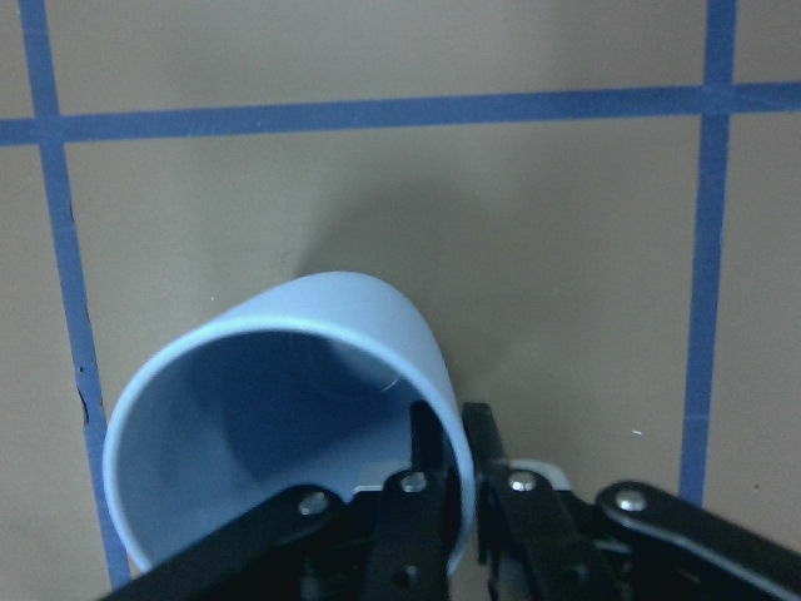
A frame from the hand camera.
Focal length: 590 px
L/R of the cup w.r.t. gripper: left
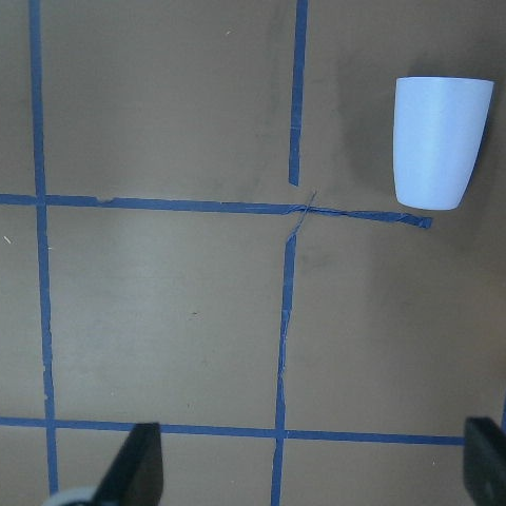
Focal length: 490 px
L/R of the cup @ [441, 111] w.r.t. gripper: right
